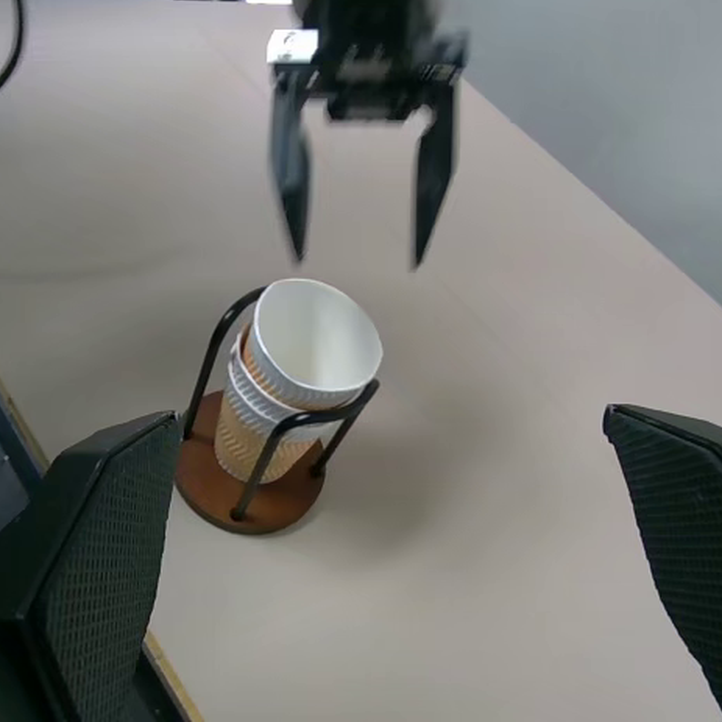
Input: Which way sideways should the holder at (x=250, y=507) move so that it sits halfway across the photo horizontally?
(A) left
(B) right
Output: B
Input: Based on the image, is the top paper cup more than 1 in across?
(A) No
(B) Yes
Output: B
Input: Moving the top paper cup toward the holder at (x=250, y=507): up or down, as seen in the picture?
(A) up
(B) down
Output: B
